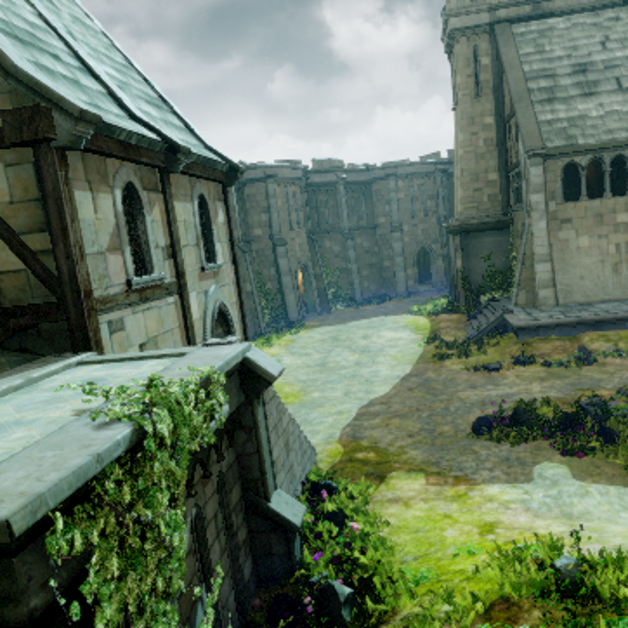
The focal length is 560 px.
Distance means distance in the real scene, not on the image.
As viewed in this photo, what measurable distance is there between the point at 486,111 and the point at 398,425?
818 inches

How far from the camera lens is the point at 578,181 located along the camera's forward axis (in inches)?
1120

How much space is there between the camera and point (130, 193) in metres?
11.5

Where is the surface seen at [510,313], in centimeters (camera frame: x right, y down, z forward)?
(855, -1, 2369)

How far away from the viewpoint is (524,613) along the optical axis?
630cm

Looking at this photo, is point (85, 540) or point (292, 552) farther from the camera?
point (292, 552)

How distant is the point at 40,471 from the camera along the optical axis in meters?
4.18

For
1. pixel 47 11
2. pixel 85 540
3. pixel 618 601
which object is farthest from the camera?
pixel 47 11

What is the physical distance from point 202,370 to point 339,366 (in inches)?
627

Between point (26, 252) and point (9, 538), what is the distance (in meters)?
6.93

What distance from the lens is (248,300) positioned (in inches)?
1302

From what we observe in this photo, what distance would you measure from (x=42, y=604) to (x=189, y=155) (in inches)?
456

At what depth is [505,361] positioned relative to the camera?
20.1 metres

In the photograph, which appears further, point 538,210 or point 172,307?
point 538,210

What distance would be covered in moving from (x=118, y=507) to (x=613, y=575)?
5.67 meters

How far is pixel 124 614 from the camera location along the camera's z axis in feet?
15.5

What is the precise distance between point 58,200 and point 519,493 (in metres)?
9.67

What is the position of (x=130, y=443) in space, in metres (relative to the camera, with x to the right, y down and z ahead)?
(-1.60, 1.15, 4.93)

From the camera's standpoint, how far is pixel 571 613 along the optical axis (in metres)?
5.77

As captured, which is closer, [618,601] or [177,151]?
[618,601]

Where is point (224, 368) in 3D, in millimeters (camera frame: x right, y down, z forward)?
(-1178, 737, 7426)

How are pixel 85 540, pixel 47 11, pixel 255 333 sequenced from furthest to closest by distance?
pixel 255 333 → pixel 47 11 → pixel 85 540

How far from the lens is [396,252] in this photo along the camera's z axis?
4420 centimetres
